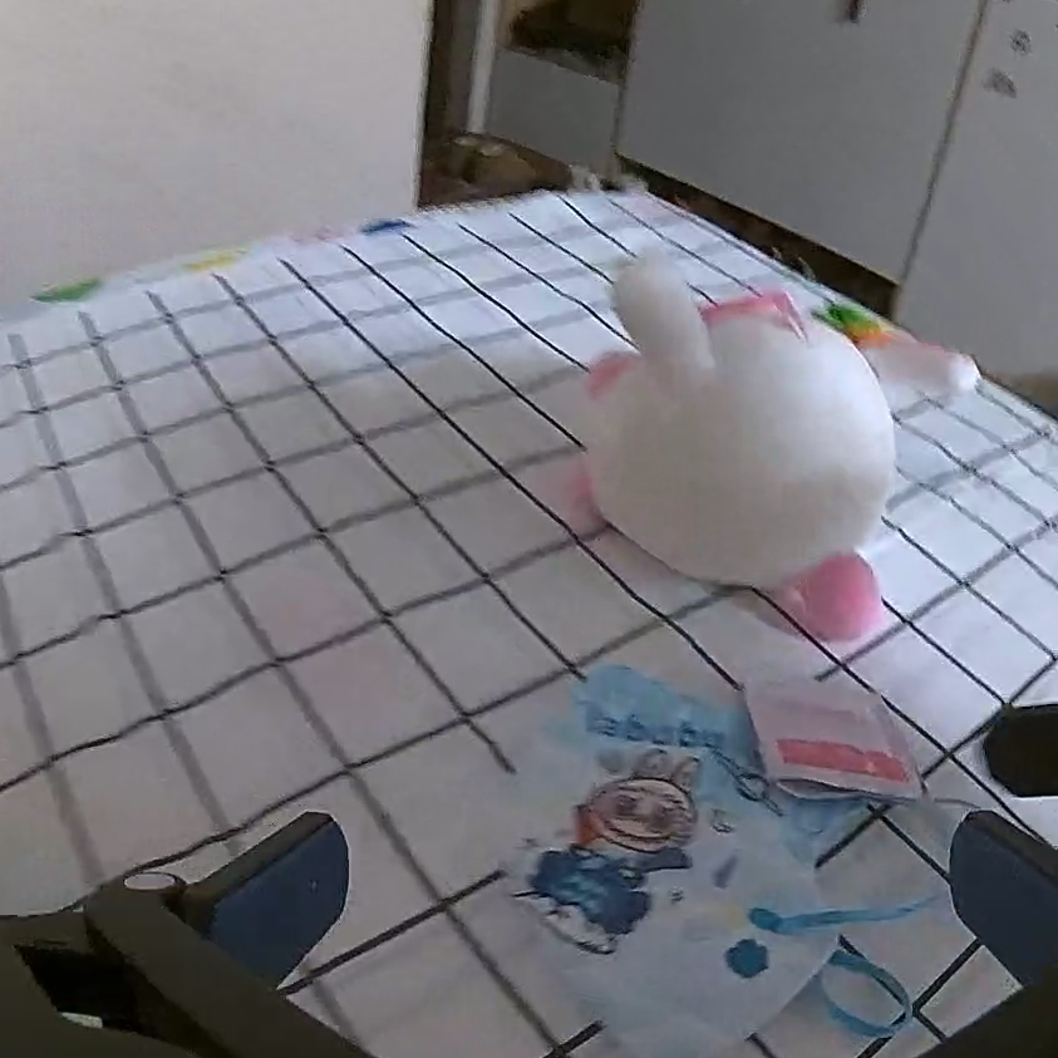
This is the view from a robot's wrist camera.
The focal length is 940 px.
1. Please work out how wide the white plush rabbit is.
(1) 3.8 centimeters (2) 6.4 centimeters (3) 10.7 centimeters
3
2. Estimate depth: the small red-and-white packet.
(1) 82.2 centimeters (2) 26.5 centimeters (3) 46.7 centimeters
2
3. In this picture, how far from the camera is the white plush rabbit?
(1) 27.8 centimeters (2) 14.6 centimeters
1
4. Camera distance of the blue printed face mask?
(1) 13.9 centimeters (2) 23.0 centimeters
2
